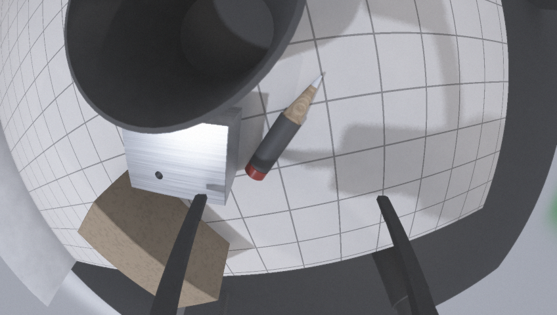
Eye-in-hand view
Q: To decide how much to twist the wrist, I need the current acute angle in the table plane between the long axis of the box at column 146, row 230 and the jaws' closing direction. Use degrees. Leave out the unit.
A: 53
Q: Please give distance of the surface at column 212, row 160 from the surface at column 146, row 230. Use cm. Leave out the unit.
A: 9.1
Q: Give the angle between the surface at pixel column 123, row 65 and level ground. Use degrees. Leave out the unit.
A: 85
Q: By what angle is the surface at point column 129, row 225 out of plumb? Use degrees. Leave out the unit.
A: 0
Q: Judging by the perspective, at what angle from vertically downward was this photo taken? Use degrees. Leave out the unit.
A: 25
